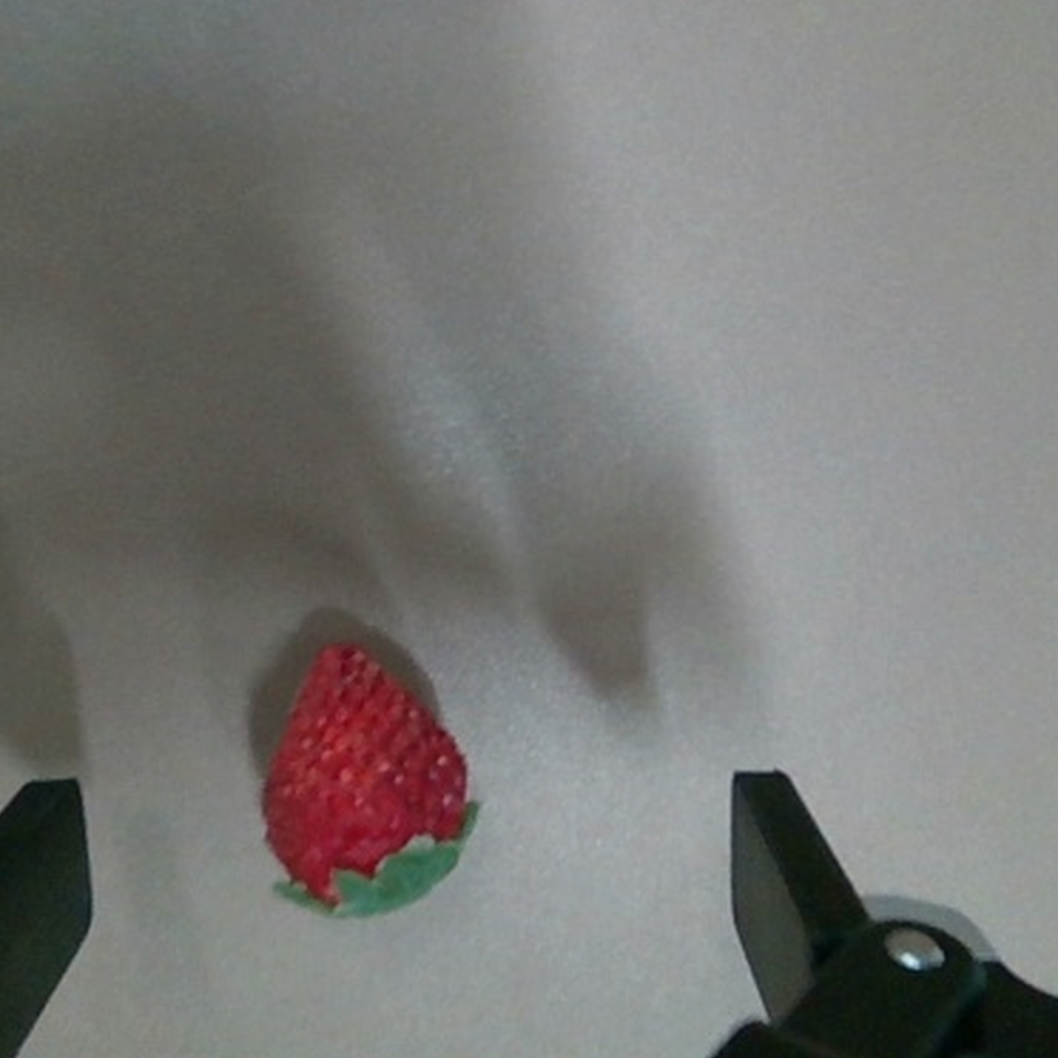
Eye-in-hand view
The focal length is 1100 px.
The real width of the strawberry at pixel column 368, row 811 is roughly 2.8 centimeters.
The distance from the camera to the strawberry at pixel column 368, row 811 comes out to 14.7 centimeters.
